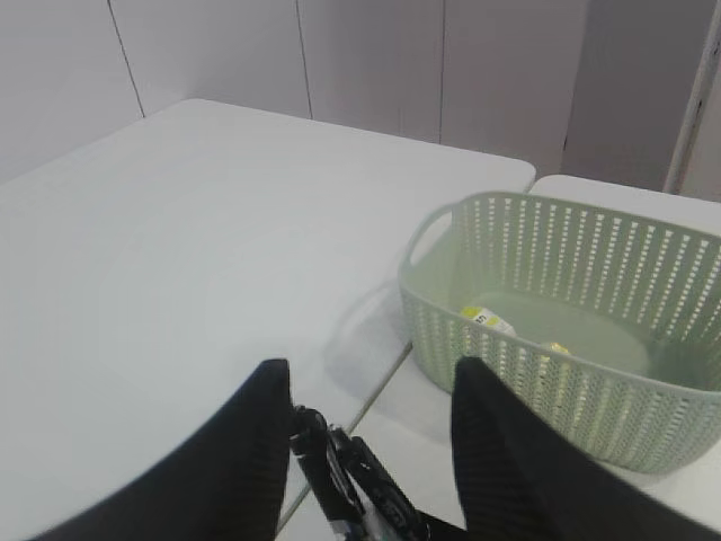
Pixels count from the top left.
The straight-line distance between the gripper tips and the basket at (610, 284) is thirty-six centimetres.
